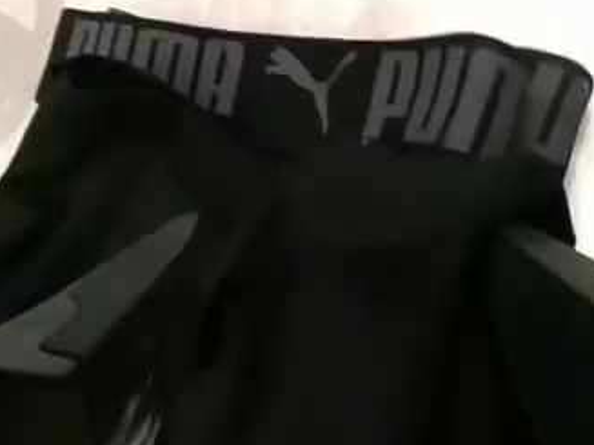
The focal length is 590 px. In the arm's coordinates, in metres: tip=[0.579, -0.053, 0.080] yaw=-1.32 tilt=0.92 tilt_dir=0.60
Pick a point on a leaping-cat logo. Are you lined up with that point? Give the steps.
Leaping-cat logo: at (313, 86)
Where the gripper would land, going straight down: (429, 317)
Error right in the picture ~ -0.023 m
Error up in the picture ~ 0.068 m
Picture right, in the arm's axes = (cos(yaw), sin(yaw)) = (cos(-1.32), sin(-1.32)) = (0.248, -0.969)
Picture up, in the arm's axes = (-sin(yaw), cos(yaw)) = (0.969, 0.248)
Move = error right * picture right + error up * picture up = -0.023 * (0.248, -0.969) + 0.068 * (0.969, 0.248) = (0.060, 0.039) m
New position = tip + move = (0.579, -0.053) + (0.060, 0.039) = (0.639, -0.014) m
Distance to move = sqrt(0.060**2 + 0.039**2) = 0.072 m
Lined up (within 0.02 m)? 0.072 >= 0.02, so no
